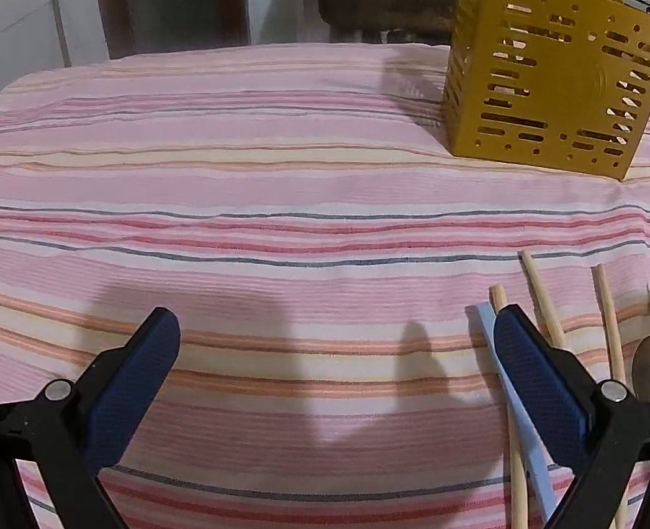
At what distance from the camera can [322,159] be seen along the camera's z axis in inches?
9.27

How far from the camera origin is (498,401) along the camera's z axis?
0.139 meters

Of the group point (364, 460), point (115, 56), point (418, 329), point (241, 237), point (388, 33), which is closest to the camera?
point (364, 460)

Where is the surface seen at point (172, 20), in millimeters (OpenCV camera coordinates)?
(-650, -985, 1267)

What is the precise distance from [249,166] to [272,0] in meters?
1.383

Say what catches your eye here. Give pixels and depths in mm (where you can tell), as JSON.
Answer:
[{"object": "yellow slotted utensil holder", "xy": [551, 81], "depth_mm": 191}, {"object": "table", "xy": [210, 193], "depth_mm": 214}, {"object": "blue stick", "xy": [523, 421]}]

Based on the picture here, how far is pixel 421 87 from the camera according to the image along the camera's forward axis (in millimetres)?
304

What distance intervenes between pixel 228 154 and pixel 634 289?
263mm

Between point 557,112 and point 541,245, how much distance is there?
9.8cm

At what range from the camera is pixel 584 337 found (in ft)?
0.494

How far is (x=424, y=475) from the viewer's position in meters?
0.122

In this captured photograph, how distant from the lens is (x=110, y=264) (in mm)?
179

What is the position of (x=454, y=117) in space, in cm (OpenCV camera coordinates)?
(9.1, -10.0, 24.3)

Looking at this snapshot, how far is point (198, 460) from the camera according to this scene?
0.409ft

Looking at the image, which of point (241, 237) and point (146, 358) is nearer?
point (146, 358)

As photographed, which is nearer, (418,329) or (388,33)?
(418,329)

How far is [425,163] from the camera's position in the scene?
234mm

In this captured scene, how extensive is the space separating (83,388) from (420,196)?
0.629 feet
